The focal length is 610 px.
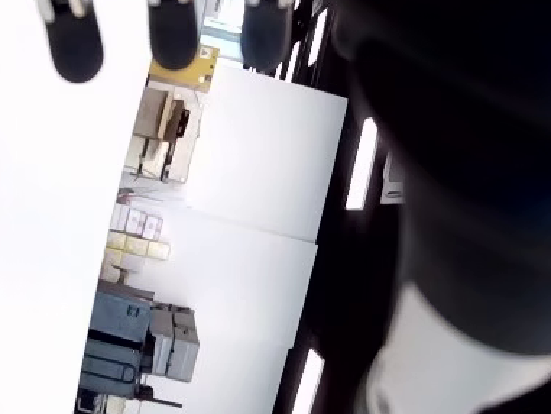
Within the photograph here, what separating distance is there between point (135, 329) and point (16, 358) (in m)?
3.030

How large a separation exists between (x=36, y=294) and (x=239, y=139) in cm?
361.6

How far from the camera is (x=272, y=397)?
13.165ft

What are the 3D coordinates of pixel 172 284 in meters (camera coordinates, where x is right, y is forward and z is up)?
(-0.650, 3.800, -0.489)

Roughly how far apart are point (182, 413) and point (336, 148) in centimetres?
205.7

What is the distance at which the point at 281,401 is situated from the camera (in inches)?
156.72

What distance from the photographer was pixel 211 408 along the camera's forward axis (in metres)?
3.899

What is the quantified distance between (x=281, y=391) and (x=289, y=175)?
1.459 metres

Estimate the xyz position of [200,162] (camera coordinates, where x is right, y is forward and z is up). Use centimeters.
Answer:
(-47.4, 383.0, 28.1)

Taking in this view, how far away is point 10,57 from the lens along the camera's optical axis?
189mm

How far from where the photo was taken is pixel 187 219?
3.813m

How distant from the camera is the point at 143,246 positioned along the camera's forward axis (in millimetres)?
3761

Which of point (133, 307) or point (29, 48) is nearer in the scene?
point (29, 48)

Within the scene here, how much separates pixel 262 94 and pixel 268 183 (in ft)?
1.900

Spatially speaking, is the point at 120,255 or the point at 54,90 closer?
the point at 54,90

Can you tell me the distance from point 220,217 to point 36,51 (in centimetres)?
367.4

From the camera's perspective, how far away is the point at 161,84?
11.588 feet

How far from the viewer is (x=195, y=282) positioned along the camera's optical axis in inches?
151.03

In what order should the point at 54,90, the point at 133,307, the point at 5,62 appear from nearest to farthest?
the point at 5,62 < the point at 54,90 < the point at 133,307

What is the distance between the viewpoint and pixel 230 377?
3.922m

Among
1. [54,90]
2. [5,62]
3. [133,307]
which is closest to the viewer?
[5,62]

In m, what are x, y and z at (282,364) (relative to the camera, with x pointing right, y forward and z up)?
(0.053, 4.014, -1.058)

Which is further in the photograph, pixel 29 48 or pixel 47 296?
pixel 47 296
